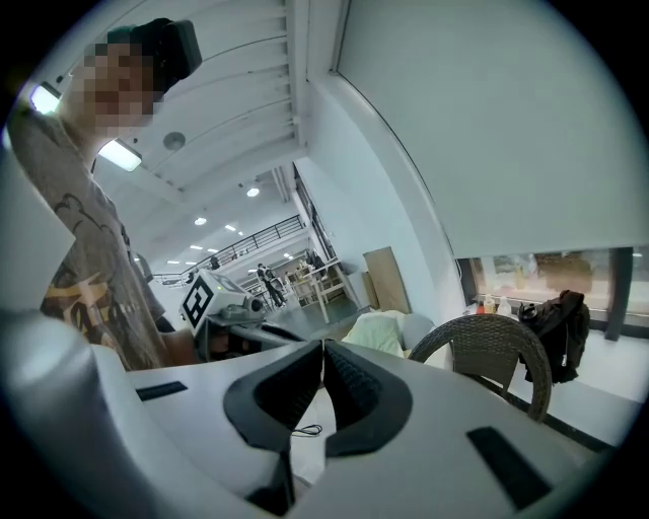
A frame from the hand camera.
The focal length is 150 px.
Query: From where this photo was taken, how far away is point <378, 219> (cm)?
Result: Around 111.5 cm.
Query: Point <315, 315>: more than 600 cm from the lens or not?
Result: No.
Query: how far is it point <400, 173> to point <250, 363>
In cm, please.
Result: Around 105.6 cm.
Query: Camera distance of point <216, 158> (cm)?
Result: Around 151.2 cm.
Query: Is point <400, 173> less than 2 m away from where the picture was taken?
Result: Yes.
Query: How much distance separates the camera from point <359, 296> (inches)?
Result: Around 79.1 in.
